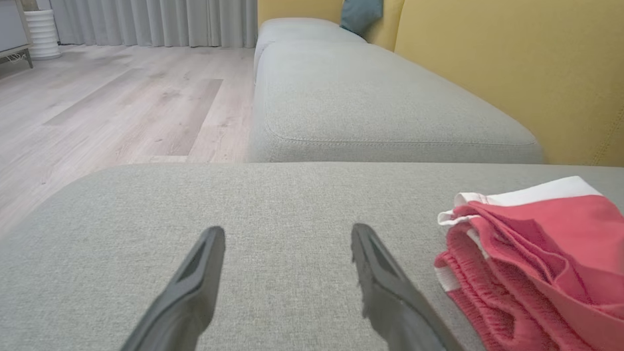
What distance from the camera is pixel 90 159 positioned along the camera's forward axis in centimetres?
113.8

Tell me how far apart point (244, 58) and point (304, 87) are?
2450mm

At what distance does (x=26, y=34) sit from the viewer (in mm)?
2274

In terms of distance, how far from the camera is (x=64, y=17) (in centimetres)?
315.8

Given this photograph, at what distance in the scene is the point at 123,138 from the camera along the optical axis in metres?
1.32

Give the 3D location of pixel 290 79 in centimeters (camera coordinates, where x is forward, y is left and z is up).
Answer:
(83.9, 5.5, 24.0)

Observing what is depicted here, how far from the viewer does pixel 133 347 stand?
58 millimetres

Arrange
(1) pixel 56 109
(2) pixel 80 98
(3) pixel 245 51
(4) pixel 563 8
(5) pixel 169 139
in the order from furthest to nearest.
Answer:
(3) pixel 245 51, (2) pixel 80 98, (1) pixel 56 109, (5) pixel 169 139, (4) pixel 563 8

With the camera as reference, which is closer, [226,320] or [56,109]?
[226,320]

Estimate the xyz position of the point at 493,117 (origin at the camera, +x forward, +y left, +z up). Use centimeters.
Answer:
(68.3, -36.0, 11.3)

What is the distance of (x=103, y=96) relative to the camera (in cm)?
180.5

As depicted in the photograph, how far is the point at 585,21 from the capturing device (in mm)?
634

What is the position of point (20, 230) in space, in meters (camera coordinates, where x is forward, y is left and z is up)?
(0.273, 0.273, -0.050)

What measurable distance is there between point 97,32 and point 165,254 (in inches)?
156.90

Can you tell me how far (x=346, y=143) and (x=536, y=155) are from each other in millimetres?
382

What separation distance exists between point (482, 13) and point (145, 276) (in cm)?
105.8

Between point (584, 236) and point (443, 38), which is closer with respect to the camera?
point (584, 236)

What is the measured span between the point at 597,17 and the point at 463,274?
0.67 metres

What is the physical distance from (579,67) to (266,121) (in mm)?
591

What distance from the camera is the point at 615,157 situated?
0.60 meters

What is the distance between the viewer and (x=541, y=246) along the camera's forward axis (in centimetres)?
19.7

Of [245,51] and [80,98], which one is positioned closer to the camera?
[80,98]

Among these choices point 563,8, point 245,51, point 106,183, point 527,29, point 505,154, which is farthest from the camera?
point 245,51
